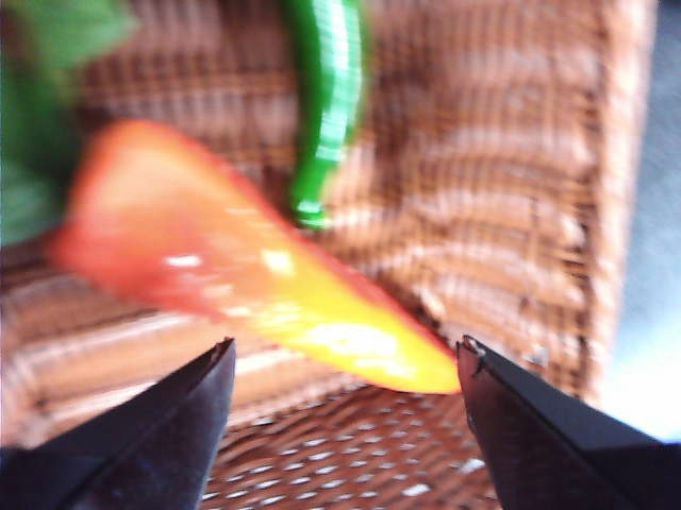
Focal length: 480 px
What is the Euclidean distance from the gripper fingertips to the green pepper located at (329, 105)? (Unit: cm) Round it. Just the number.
7
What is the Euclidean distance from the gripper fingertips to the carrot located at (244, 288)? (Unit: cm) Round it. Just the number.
3
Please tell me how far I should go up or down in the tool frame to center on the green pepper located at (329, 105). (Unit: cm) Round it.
up by 6
